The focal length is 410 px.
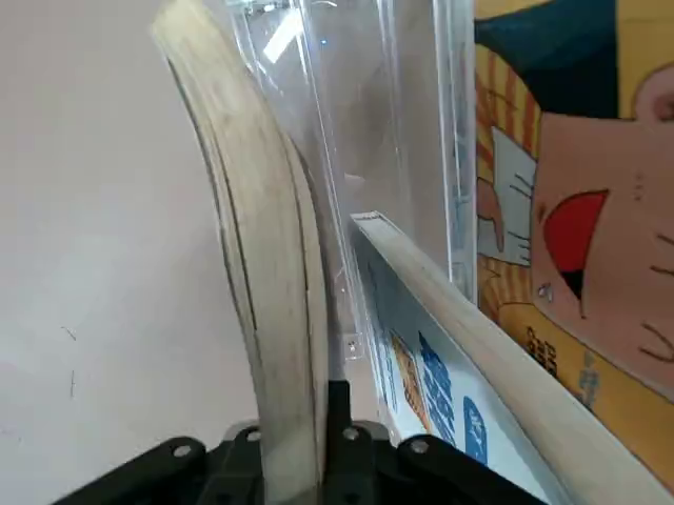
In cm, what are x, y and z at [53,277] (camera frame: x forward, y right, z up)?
(39.2, -27.7, -2.2)

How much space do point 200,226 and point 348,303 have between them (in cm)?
15.7

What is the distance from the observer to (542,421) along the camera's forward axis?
0.12m

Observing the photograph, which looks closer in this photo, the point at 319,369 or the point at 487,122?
the point at 319,369

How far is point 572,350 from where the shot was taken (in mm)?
118

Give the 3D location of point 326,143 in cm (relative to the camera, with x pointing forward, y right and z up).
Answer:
(33.1, -0.9, 9.0)

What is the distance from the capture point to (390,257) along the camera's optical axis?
21.3cm

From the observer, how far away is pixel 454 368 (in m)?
0.16

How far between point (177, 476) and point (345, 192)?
0.910ft

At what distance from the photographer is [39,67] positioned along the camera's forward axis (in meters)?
0.30

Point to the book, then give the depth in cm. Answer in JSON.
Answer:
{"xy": [257, 294], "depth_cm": 9.1}

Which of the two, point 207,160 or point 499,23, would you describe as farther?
point 499,23

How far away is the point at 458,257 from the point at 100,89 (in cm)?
29.9

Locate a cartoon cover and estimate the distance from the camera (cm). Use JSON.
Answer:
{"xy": [568, 210], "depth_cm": 10.7}

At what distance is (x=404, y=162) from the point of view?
1.106ft

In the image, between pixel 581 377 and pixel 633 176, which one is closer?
pixel 633 176

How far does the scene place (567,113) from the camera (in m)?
0.10

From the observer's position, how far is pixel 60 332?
0.42 meters

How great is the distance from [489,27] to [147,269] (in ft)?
1.18
